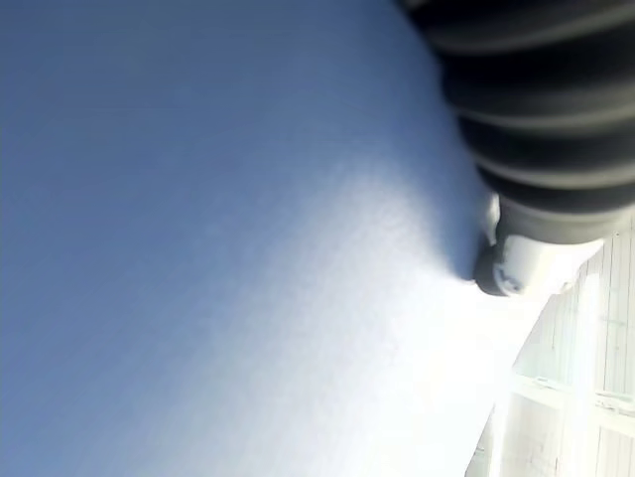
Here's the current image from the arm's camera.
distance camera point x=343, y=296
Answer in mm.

about 67mm

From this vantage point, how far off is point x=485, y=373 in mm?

about 104mm

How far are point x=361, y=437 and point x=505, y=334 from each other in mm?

about 61mm

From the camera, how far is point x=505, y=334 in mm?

about 106mm

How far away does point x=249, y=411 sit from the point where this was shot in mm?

about 61mm

